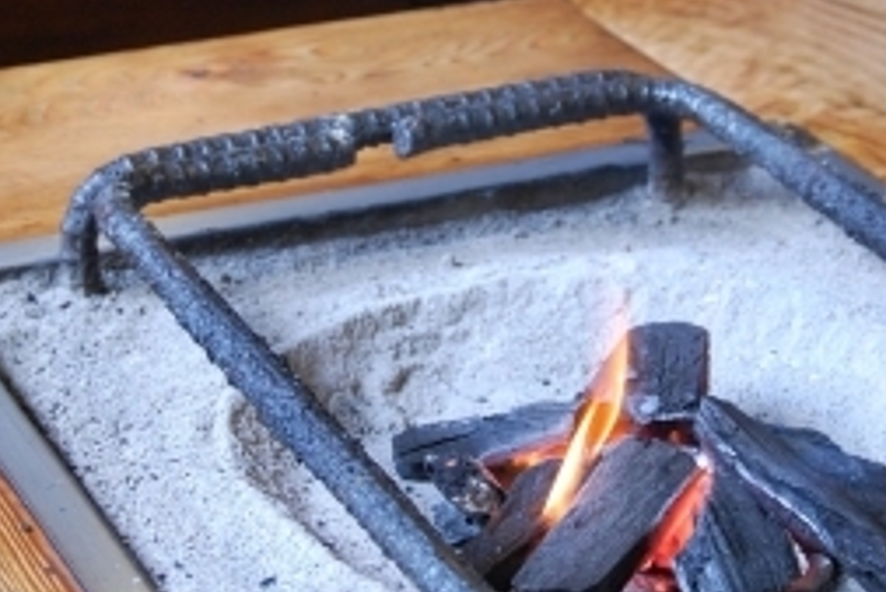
Estimate depth: the burning charcoal at <824, 513>. Give it in metres.
1.55m
Estimate depth: the orange flame at <590, 425>. Give it in metres.
1.65m
Estimate depth: the spot at <786, 541>. Give it in metres.
1.57m
Estimate depth: the spot at <40, 264>. Give it in metres.
1.73m
Estimate depth: the spot at <502, 169>. Give it in metres.
1.84m
Estimate depth: the spot at <513, 310>. Give it in metres.
1.76m
What is the Euclidean distance between the spot at <513, 310> and the orange flame at <590, 425> in metres?
0.12m
Estimate the true distance between the burning charcoal at <824, 513> and the spot at <786, 541>. Give it in metres.
0.03m
